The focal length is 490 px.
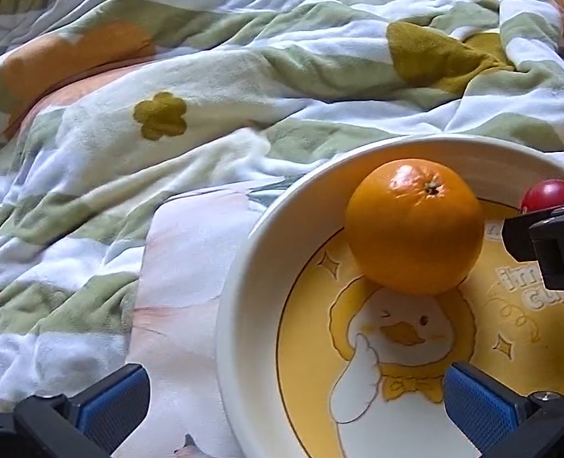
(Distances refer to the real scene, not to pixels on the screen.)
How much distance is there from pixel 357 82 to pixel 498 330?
455 mm

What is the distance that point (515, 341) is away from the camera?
18.6 cm

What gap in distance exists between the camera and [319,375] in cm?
18.8

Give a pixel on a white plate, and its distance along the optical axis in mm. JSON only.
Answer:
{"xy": [243, 324], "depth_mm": 182}

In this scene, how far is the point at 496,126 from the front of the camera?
448mm

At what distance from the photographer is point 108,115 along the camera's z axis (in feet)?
1.82

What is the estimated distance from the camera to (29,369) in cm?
40.2

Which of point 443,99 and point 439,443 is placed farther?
point 443,99

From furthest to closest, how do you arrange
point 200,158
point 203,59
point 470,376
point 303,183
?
1. point 203,59
2. point 200,158
3. point 303,183
4. point 470,376

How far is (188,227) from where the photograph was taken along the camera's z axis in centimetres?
25.0

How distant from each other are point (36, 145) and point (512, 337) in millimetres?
586

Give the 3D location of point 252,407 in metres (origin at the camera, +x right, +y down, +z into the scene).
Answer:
(-0.010, 0.060, 0.160)

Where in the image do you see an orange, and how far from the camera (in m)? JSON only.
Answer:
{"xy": [415, 225], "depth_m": 0.178}

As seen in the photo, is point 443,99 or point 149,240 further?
point 443,99

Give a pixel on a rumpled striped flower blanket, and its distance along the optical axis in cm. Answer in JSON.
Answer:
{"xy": [164, 73], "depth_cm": 58.6}

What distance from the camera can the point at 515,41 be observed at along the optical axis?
56.2 centimetres

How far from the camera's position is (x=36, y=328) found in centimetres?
42.9

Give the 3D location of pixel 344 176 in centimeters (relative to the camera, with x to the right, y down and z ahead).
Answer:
(2.8, -2.4, 22.1)

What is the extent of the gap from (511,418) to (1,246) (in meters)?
0.55

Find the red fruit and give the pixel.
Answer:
(554, 193)

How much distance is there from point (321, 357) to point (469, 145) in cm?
12.1
